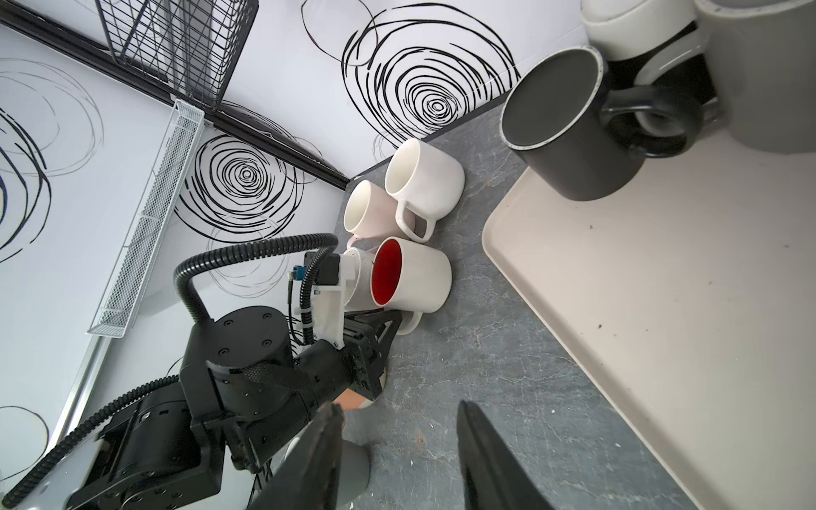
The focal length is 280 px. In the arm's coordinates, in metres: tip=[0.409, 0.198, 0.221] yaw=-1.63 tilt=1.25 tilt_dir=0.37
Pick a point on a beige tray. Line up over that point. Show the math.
Beige tray: pixel (661, 309)
Going straight down, the gripper lands at: (622, 432)
Error right in the picture ≈ 0.054 m
Error up in the picture ≈ 0.069 m
Picture right, in the arm's axes = (cos(yaw), sin(yaw)) = (cos(-1.63), sin(-1.63)) = (-0.059, -0.998)
Picture up, in the arm's axes = (-sin(yaw), cos(yaw)) = (0.998, -0.059)
Move = error right · picture right + error up · picture up = 0.054 · (-0.059, -0.998) + 0.069 · (0.998, -0.059) = (0.066, -0.058) m
Goal = tip + move = (0.409, 0.198) + (0.066, -0.058) = (0.475, 0.140) m
Length of the move = √(0.066² + (-0.058)²) = 0.088 m
Lined up to begin with (within 0.02 m)? 0.088 ≥ 0.02, so no
